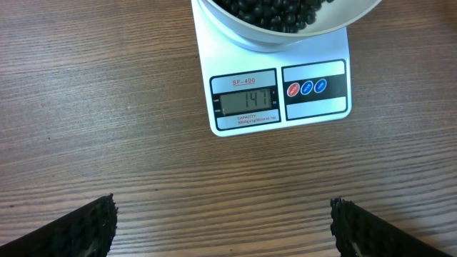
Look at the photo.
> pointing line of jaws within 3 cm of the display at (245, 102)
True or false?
true
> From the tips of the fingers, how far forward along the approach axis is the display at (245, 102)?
154 mm
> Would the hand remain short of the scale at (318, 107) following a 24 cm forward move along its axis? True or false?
false
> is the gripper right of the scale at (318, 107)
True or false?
false
